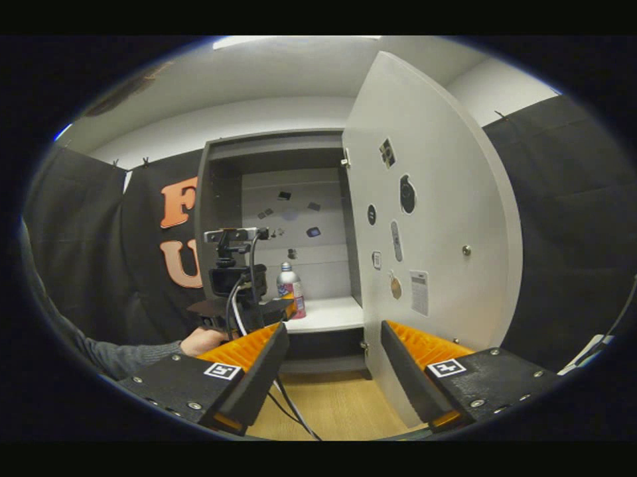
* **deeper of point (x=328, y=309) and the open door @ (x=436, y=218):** point (x=328, y=309)
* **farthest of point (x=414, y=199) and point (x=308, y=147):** point (x=308, y=147)
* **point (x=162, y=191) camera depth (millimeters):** 774
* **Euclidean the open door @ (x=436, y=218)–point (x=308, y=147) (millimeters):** 506
